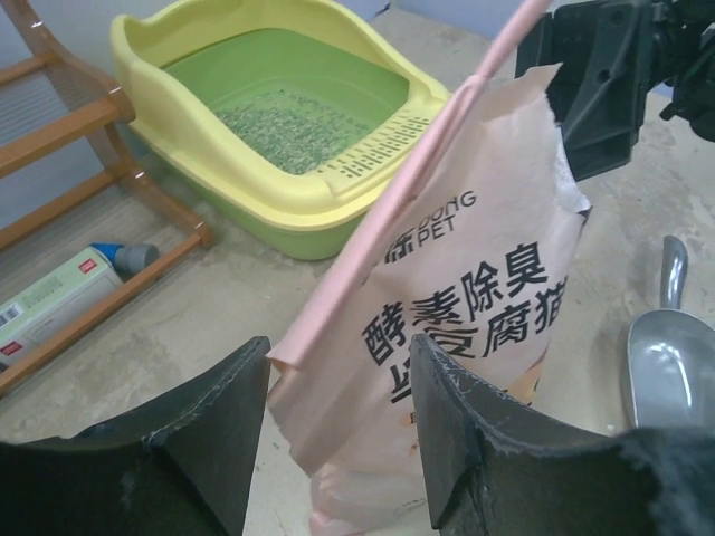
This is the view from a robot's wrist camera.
**Question:** If the camera rolled a half turn around its lens axis, which side of the image would the box located at [85, 279] be on, left or right? Return JSON.
**Answer:** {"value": "right"}

**Question:** To find the bag located at [493, 190] in a copy of this photo rotated 180 degrees, should you look on the right or left? Return JSON.
**Answer:** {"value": "left"}

